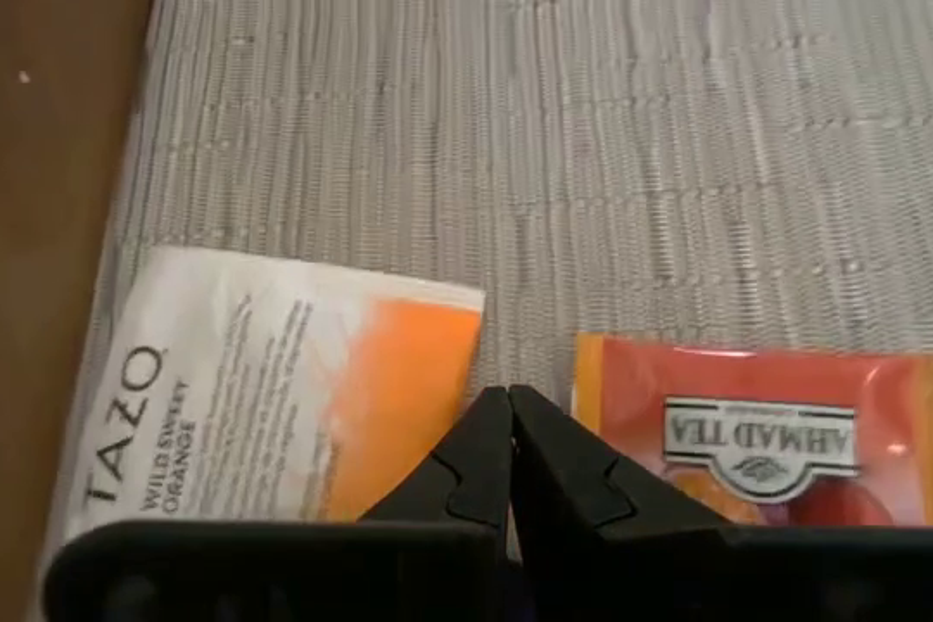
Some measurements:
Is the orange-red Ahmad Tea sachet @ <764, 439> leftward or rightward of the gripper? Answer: right
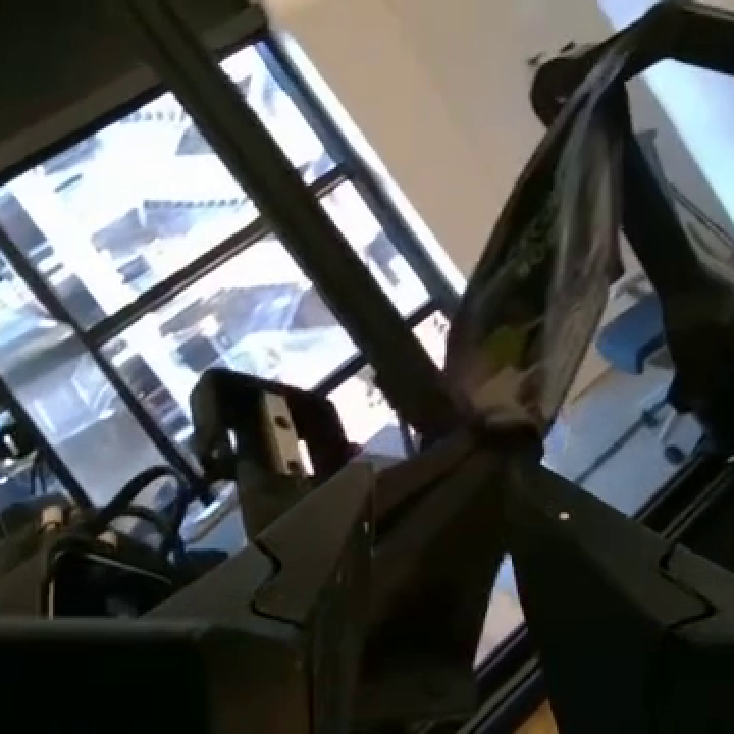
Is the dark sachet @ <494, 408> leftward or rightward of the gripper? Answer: right
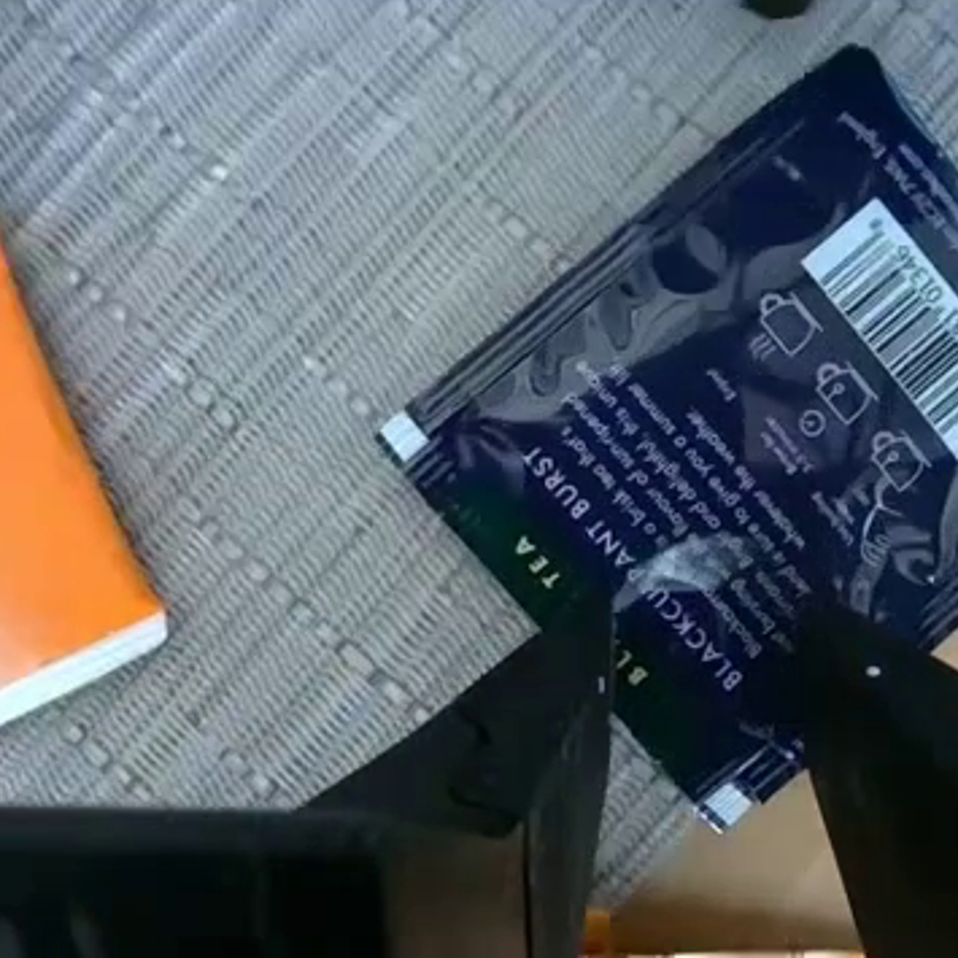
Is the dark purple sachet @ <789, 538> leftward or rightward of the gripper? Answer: right
